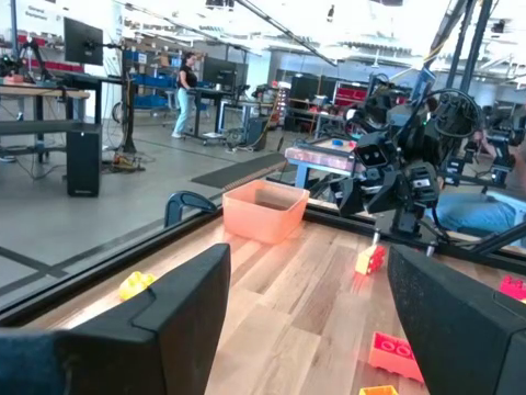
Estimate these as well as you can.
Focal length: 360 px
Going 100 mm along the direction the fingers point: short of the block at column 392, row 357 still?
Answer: Yes.
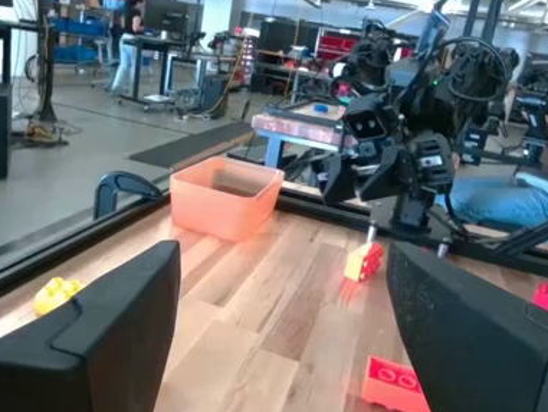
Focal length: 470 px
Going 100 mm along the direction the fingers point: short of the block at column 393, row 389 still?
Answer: Yes.
